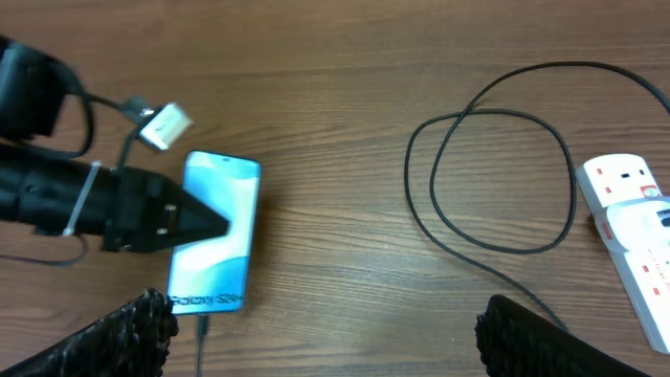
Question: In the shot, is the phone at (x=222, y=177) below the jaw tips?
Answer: no

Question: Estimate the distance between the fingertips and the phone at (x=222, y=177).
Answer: 27.2 cm

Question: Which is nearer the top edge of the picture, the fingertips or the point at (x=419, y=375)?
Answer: the fingertips

